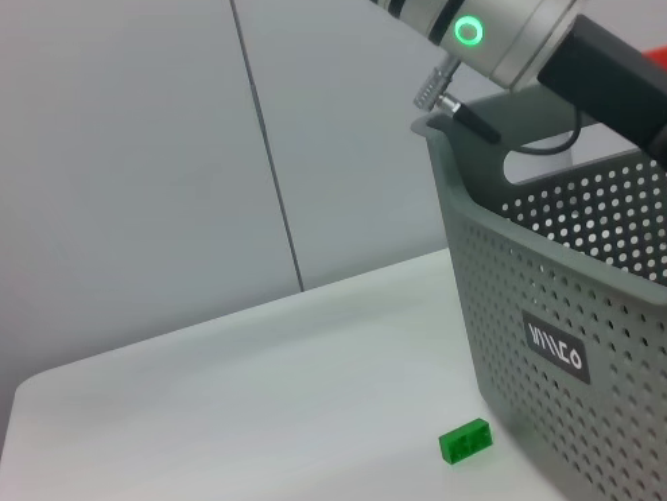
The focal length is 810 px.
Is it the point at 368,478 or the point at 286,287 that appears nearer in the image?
the point at 368,478

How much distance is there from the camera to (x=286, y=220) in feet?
2.762

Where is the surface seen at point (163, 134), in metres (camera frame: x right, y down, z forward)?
(-0.165, -0.113, 0.788)

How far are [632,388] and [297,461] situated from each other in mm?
267

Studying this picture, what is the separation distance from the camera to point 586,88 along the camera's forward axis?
1.331ft

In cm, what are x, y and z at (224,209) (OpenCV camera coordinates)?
(-11.1, -4.2, 82.3)

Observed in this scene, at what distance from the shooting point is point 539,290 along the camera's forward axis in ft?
1.306

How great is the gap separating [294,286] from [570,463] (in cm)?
47.0

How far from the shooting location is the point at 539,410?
0.445 meters

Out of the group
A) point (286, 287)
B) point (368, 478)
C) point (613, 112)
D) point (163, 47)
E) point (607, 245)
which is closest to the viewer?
point (613, 112)

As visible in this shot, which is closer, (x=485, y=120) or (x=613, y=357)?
(x=613, y=357)

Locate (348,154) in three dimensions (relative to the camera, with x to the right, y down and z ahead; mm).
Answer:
(15, -99, 837)

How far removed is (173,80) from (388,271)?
28.7cm

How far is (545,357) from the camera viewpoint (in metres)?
0.418

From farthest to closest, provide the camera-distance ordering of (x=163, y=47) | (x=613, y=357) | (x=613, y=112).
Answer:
(x=163, y=47)
(x=613, y=112)
(x=613, y=357)

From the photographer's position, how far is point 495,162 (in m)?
0.551

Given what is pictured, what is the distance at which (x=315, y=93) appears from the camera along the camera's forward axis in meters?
0.811

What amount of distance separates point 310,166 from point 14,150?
0.937 feet

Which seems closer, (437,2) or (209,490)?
(437,2)

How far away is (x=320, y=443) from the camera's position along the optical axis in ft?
1.857

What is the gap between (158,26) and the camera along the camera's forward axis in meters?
0.758

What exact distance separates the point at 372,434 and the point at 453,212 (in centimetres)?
17.3

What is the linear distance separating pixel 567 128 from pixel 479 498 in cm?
25.4
